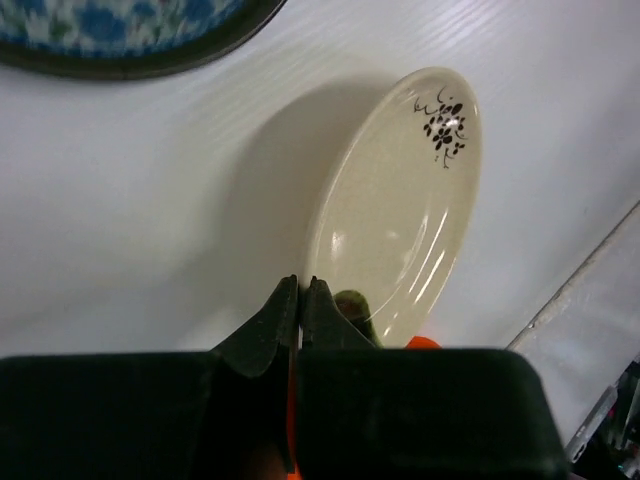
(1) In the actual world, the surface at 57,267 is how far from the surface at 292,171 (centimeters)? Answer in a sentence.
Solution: The segment joining the surface at 57,267 and the surface at 292,171 has a length of 9.8 centimeters.
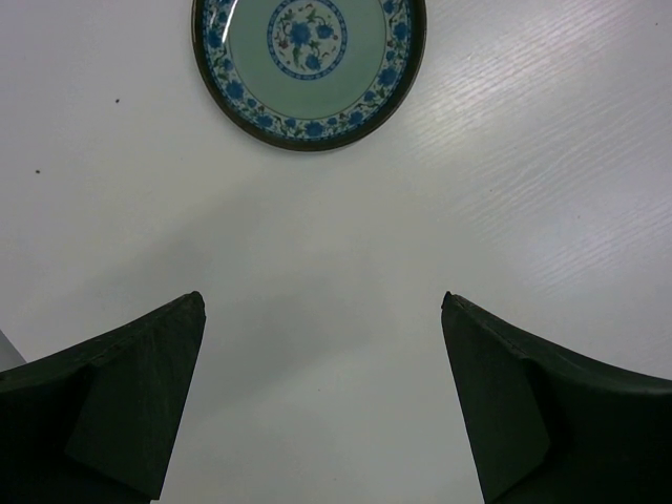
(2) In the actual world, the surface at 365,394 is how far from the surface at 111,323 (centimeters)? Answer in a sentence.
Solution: The segment joining the surface at 365,394 and the surface at 111,323 has a length of 21.3 centimeters.
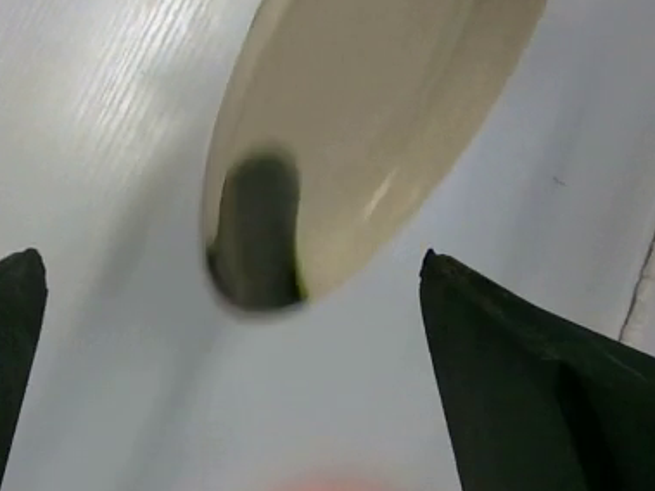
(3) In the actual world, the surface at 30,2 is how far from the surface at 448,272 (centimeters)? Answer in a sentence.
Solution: The segment joining the surface at 30,2 and the surface at 448,272 has a length of 29.1 centimeters.
